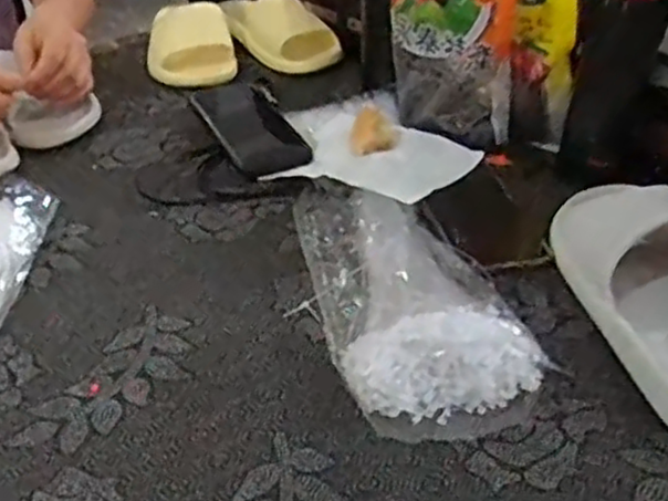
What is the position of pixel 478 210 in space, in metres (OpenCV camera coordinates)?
(0.145, -0.040, 0.805)

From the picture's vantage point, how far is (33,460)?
1.652 feet

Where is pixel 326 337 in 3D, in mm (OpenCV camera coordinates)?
(-5, 61, 565)

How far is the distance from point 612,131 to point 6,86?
581mm

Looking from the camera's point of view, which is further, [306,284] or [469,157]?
[469,157]

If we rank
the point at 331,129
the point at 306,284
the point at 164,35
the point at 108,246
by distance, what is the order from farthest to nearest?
the point at 164,35 > the point at 331,129 > the point at 108,246 > the point at 306,284

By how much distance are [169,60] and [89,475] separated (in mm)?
594

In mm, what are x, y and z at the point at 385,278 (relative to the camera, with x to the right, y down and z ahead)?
(39, 20, 605)

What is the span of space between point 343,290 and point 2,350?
251mm

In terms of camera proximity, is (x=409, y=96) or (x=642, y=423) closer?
(x=642, y=423)

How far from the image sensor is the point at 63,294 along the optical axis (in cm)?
64.4

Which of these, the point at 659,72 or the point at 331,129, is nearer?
the point at 659,72

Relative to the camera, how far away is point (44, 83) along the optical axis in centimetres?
81.3

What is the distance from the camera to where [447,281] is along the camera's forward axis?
595mm

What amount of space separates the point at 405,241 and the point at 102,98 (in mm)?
472

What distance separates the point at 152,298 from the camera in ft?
2.06

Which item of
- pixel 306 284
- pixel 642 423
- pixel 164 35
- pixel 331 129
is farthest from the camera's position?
pixel 164 35

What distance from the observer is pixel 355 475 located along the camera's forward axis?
1.589 feet

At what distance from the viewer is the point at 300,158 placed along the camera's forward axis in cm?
77.1

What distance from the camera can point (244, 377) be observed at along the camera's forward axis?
1.816ft

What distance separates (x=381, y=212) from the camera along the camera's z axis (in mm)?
662

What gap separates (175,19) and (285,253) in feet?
1.52

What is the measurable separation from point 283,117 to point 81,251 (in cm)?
26.2
